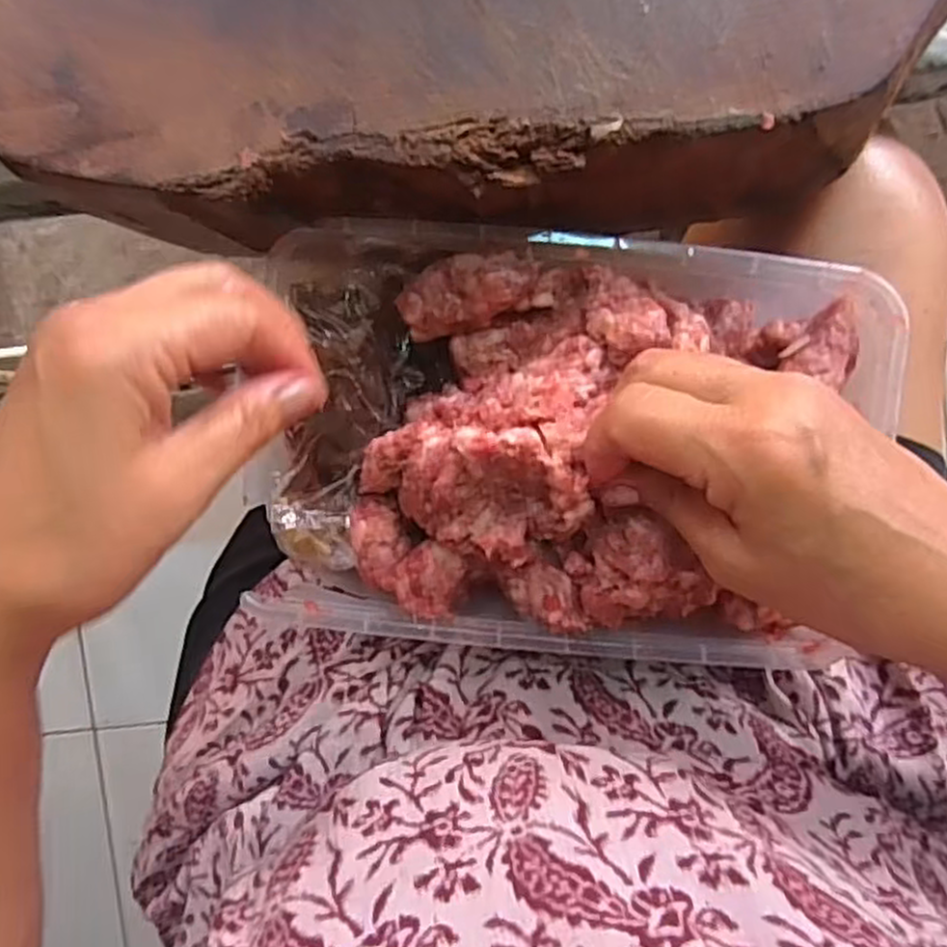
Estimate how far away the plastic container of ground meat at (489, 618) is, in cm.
30.4
